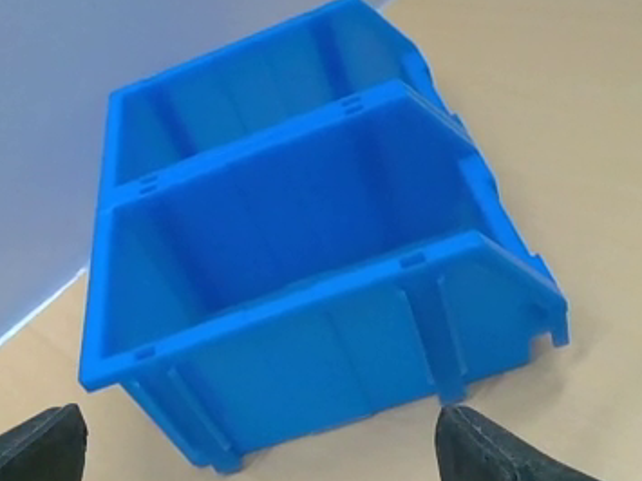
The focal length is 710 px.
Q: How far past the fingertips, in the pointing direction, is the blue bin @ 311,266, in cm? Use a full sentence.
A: To be level with the blue bin @ 311,266, the gripper must still advance 26.8 cm.
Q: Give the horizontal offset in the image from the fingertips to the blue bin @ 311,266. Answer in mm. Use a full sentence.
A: In the left-right direction, the blue bin @ 311,266 is displaced from the claw by 24 mm to the right.
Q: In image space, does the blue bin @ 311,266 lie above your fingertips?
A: Yes.
